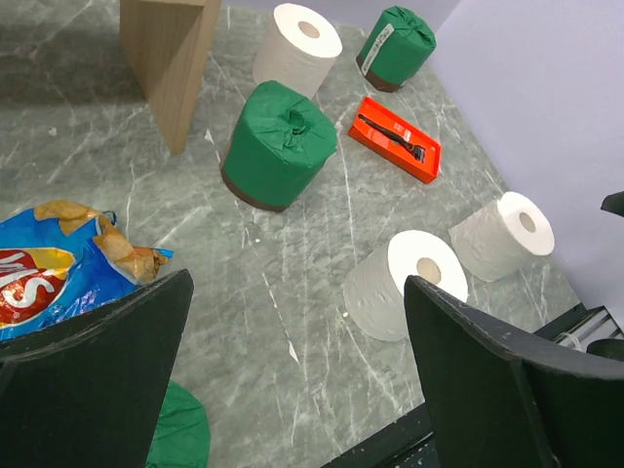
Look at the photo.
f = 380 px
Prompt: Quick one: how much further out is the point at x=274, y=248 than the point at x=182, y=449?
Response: The point at x=274, y=248 sits 9.3 inches further back.

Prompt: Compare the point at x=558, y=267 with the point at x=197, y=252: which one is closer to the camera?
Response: That would be the point at x=197, y=252.

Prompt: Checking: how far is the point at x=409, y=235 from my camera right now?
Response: The depth is 17.5 inches.

